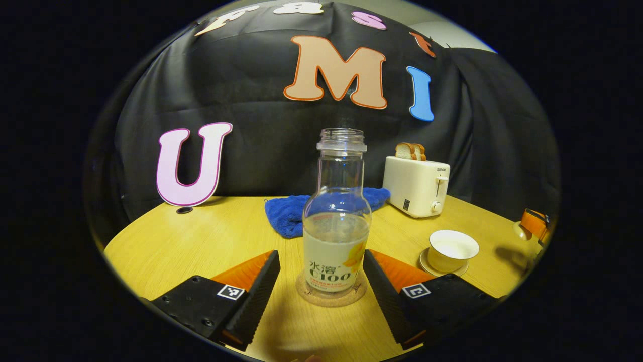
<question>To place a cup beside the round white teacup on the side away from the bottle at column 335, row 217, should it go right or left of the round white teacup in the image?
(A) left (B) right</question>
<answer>(B)</answer>
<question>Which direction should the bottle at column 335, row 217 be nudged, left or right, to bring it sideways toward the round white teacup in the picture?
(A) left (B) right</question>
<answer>(B)</answer>
